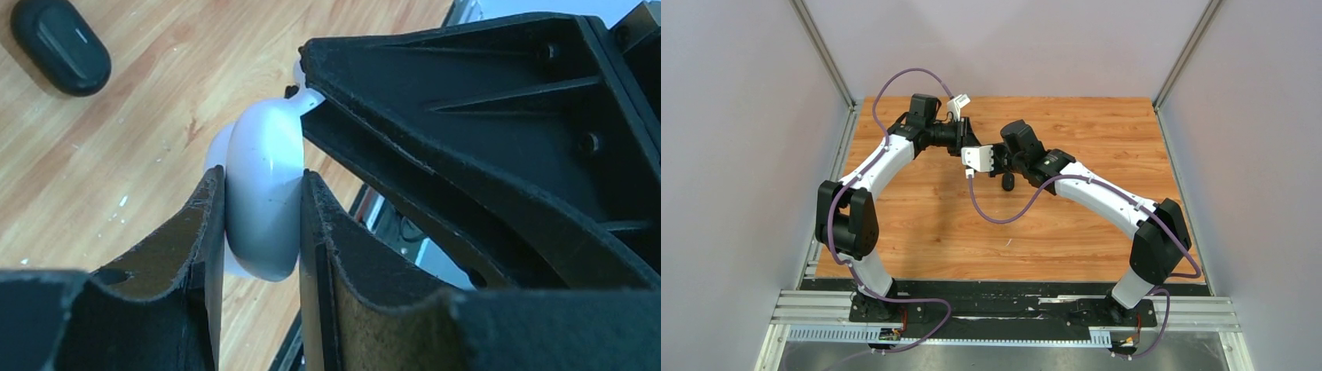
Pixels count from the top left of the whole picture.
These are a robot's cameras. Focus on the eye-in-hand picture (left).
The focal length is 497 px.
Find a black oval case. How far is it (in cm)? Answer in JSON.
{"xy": [61, 44], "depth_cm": 28.3}
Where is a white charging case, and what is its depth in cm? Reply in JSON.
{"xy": [266, 185], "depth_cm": 13.2}
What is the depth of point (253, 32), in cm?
42.7
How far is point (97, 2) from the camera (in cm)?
32.4
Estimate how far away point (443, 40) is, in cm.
14.5
